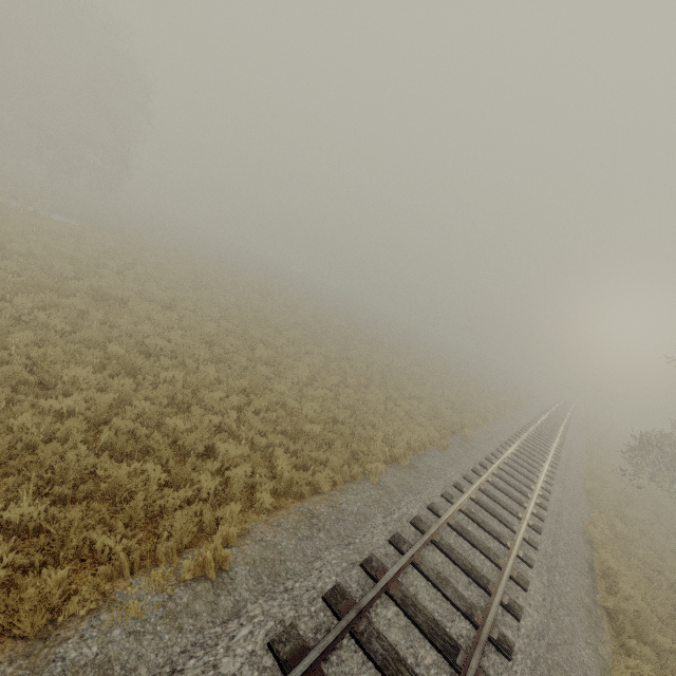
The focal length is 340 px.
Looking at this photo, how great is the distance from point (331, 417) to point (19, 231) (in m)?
17.3

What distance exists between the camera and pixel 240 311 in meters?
20.8

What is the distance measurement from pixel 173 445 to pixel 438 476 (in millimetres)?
7795

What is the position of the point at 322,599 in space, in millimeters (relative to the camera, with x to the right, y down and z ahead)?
(-227, 3873, 5008)

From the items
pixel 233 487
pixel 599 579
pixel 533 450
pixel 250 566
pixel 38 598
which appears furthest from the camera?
pixel 533 450

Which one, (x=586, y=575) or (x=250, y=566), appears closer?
(x=250, y=566)

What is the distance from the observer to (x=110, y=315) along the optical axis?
1165cm

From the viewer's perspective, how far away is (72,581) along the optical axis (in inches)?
175

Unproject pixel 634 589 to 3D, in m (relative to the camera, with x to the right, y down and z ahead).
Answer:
(8.41, 7.15, 9.59)

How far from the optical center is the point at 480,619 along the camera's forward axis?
587cm

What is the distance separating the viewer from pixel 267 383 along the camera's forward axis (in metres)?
11.7

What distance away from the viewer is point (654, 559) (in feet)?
39.2

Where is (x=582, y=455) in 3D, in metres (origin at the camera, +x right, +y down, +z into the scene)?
(17.06, 8.22, 23.58)

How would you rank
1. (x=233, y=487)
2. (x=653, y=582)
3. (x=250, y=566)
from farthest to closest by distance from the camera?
(x=653, y=582) > (x=233, y=487) > (x=250, y=566)

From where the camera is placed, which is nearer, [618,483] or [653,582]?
[653,582]

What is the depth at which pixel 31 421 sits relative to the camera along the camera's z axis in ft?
20.1

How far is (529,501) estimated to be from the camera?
11555 mm

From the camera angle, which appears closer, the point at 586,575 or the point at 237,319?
the point at 586,575

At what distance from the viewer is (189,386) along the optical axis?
9.30 m
